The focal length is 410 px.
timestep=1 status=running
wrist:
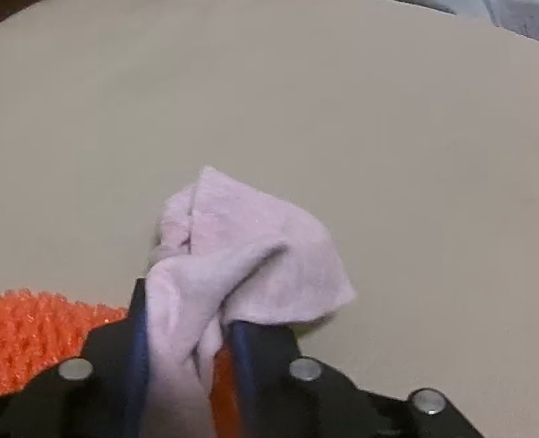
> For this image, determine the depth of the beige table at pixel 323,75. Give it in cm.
23.3 cm
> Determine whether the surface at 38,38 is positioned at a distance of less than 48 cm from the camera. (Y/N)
Y
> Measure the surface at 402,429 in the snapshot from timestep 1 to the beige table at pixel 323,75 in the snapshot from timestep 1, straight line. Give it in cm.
20.4 cm
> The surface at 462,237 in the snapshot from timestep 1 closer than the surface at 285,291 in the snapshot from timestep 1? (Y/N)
N
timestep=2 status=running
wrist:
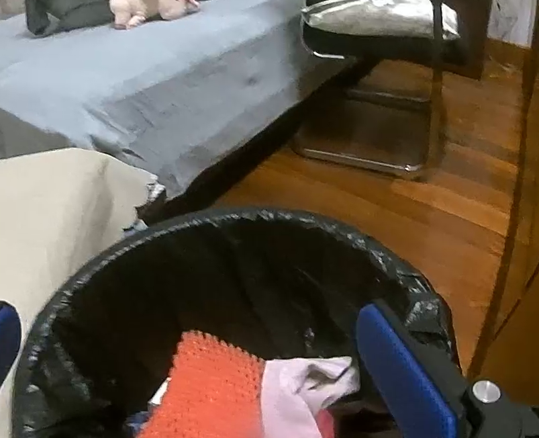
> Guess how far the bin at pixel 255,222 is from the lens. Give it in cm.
40.3 cm
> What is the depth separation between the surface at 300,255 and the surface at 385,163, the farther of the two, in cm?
90.5 cm
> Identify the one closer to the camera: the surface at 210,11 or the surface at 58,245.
The surface at 58,245
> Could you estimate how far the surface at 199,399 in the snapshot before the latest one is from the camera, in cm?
9.9 cm
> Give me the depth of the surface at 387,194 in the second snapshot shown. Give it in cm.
122.9 cm
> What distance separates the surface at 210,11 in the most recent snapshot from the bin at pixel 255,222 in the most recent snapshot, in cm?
109.6 cm
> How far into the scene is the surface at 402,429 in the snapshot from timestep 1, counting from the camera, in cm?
7.2 cm
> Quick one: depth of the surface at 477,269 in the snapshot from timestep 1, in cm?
15.5 cm
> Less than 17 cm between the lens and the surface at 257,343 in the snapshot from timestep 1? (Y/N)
Y
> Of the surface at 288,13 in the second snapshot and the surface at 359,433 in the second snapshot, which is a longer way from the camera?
The surface at 288,13 in the second snapshot
